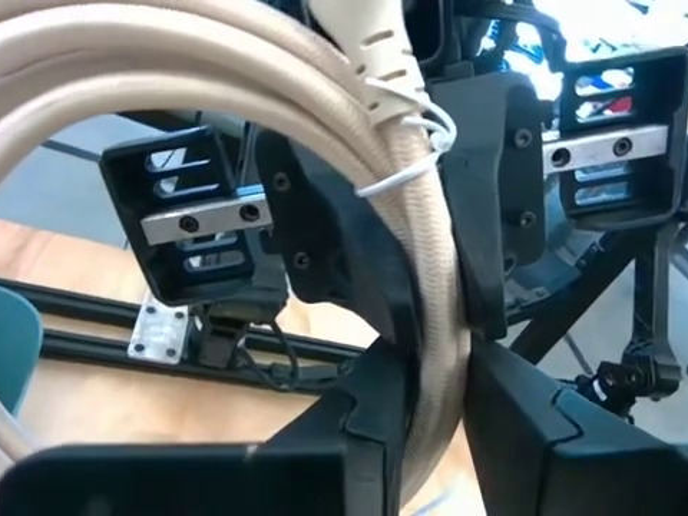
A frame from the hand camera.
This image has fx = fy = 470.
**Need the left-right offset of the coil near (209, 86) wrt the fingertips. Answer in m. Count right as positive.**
-0.043

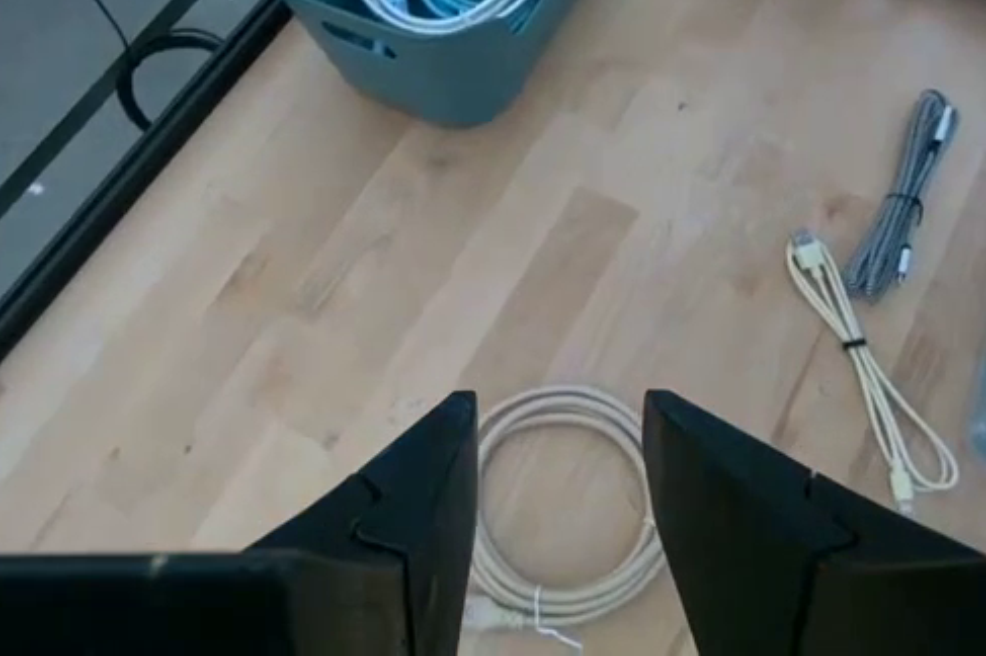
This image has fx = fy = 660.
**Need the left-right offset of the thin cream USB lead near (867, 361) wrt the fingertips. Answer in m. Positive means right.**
+0.220

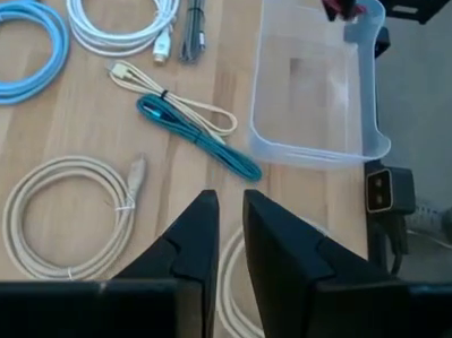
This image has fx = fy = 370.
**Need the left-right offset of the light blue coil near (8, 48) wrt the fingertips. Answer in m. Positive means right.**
-0.247

